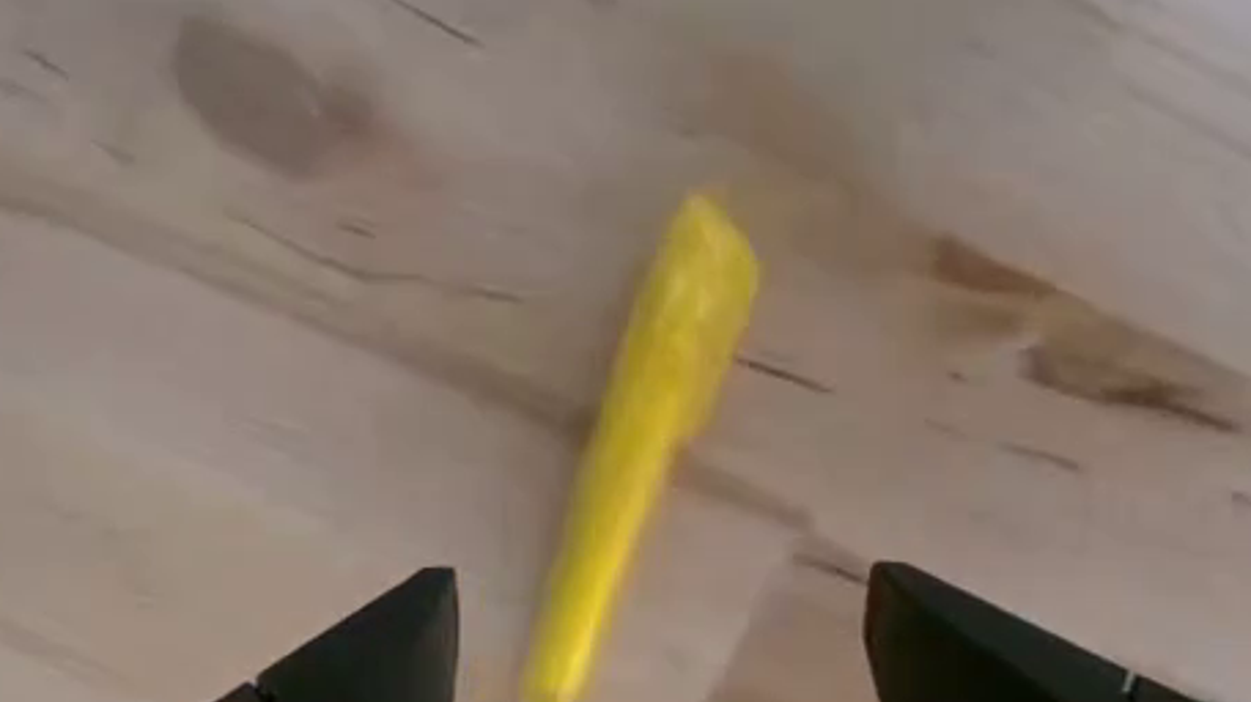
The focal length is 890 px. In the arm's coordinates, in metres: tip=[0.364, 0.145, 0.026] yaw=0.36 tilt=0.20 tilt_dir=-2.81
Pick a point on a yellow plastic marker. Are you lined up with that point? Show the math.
Yellow plastic marker: at (692, 305)
Going straight down, the gripper lands at: (699, 495)
Offset right in the image ~ -0.002 m
Offset up in the image ~ 0.029 m
Image right, in the arm's axes = (cos(yaw), sin(yaw)) = (cos(0.36), sin(0.36)) = (0.936, 0.352)
Image up, in the arm's axes = (-sin(yaw), cos(yaw)) = (-0.352, 0.936)
Move = offset right * image right + offset up * image up = -0.002 * (0.936, 0.352) + 0.029 * (-0.352, 0.936) = (-0.012, 0.026) m
Target = tip + move = (0.364, 0.145) + (-0.012, 0.026) = (0.352, 0.171) m
Length of the move = sqrt((-0.012)**2 + 0.026**2) = 0.029 m
Lined up (within 0.02 m)? 0.029 >= 0.02, so no
